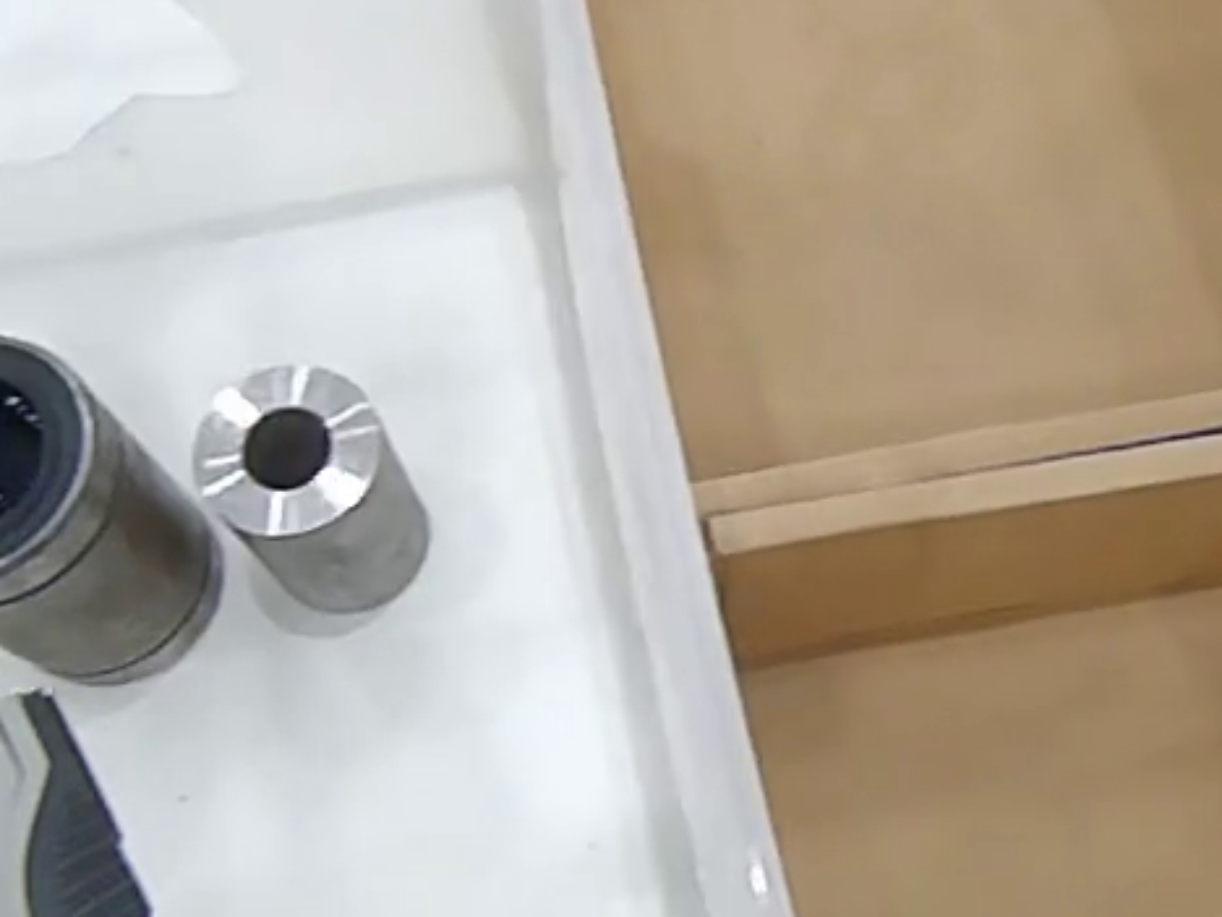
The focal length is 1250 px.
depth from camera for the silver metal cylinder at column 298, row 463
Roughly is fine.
26 centimeters
